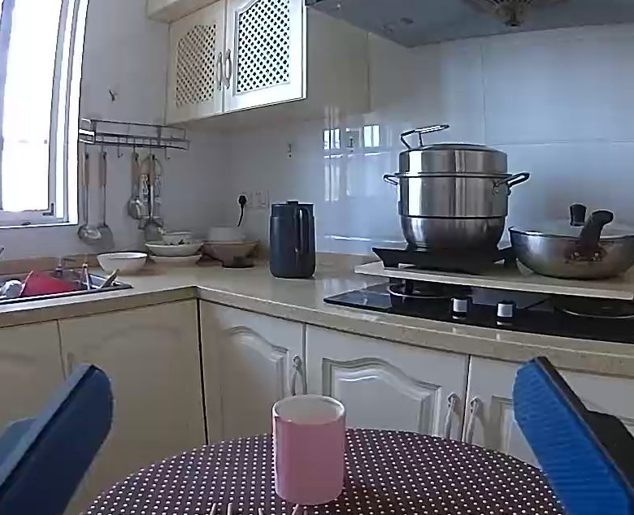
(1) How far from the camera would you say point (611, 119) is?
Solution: 1.17 meters
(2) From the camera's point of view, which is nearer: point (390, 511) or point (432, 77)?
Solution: point (390, 511)
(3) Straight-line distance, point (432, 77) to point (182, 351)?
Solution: 1.15 meters
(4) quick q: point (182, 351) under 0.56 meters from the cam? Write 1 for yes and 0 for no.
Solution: 0
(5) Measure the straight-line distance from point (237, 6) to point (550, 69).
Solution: 1.08 meters
